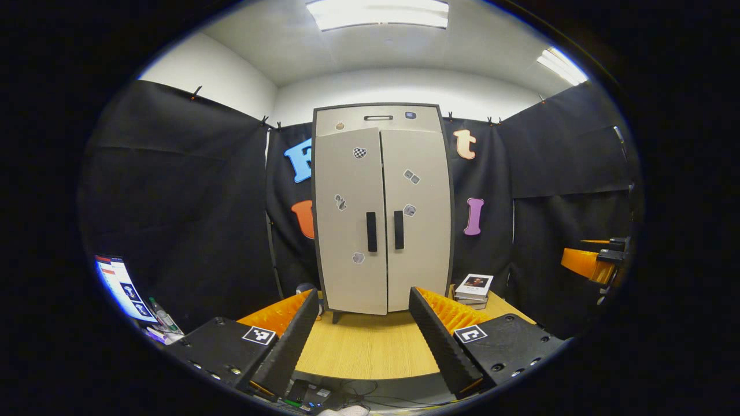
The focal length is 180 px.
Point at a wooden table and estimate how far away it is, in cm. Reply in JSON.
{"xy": [370, 347], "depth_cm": 50.8}
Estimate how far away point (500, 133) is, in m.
1.07
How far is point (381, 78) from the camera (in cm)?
147.4
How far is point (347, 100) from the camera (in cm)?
148.6
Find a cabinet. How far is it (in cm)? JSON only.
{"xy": [381, 214], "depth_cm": 54.2}
